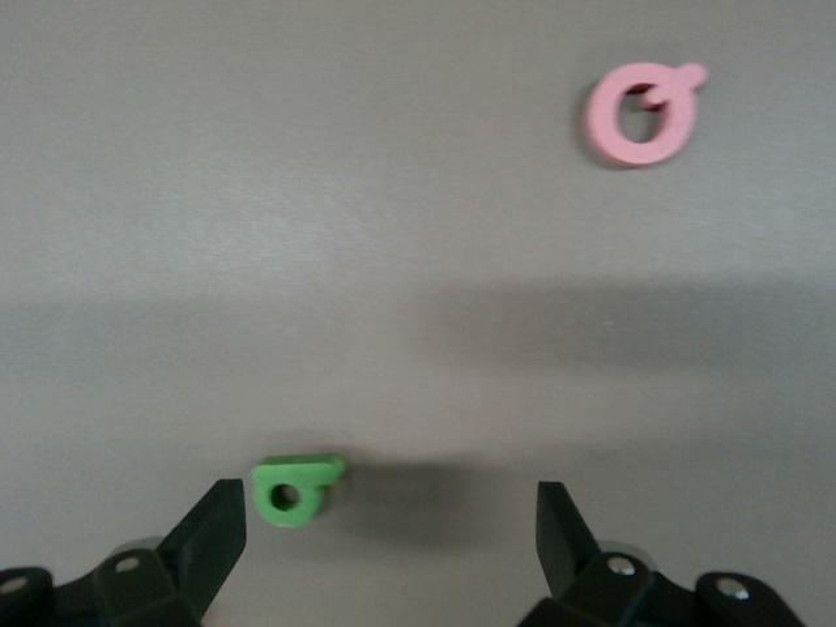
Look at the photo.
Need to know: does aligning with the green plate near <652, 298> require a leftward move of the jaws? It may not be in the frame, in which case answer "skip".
skip
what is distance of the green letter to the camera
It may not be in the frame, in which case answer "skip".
approx. 18.4cm
